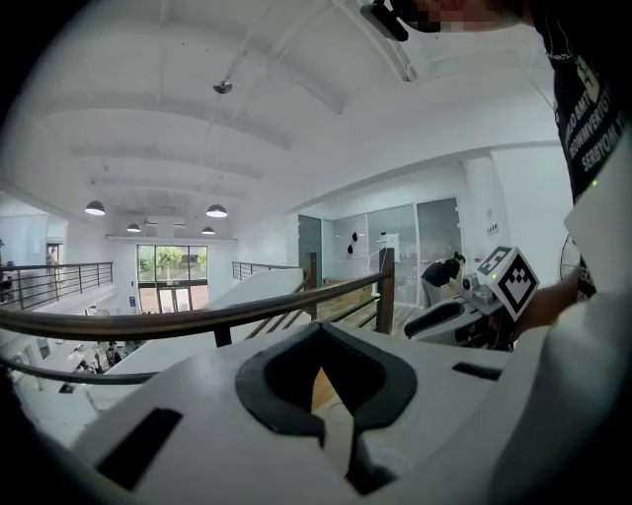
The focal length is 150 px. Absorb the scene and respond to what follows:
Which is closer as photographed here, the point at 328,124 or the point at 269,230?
the point at 328,124

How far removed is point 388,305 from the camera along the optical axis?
1.659 m

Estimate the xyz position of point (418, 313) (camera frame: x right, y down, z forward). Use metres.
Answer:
(2.147, 1.326, 2.742)

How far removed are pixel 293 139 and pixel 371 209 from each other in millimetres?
2687

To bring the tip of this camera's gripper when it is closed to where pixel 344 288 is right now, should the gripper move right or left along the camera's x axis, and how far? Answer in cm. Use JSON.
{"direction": "right", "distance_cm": 16.4}

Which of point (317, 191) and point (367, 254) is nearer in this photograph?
point (317, 191)

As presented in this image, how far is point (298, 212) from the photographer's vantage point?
4.055 meters

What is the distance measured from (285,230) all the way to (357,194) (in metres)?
2.292

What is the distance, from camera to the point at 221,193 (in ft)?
14.458

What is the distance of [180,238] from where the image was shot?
4.696 metres

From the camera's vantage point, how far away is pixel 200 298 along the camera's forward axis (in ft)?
18.727

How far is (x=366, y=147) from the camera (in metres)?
1.766

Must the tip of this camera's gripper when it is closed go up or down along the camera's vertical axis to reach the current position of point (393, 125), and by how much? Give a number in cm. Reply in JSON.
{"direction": "up", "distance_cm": 167.6}

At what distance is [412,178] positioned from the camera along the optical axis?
2884mm

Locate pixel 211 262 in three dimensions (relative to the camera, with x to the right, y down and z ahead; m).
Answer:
(-4.669, 0.486, 5.743)

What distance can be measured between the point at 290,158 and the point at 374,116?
2080 millimetres

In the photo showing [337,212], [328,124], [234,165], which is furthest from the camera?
[337,212]

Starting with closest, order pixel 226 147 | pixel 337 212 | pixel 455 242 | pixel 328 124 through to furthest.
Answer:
1. pixel 328 124
2. pixel 455 242
3. pixel 226 147
4. pixel 337 212

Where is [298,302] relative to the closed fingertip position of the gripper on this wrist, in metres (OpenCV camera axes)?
(-0.105, 0.196, 0.602)

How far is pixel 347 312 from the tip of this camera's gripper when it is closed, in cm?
105.3

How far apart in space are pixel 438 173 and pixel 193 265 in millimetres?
8912

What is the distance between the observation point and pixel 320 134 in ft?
7.884

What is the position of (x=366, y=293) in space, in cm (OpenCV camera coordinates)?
(127.9, 110.5, 377.4)

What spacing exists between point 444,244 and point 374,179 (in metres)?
2.337

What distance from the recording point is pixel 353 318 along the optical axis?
286.4cm

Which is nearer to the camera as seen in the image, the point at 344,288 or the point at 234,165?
the point at 344,288

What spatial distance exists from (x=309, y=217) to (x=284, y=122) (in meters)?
2.527
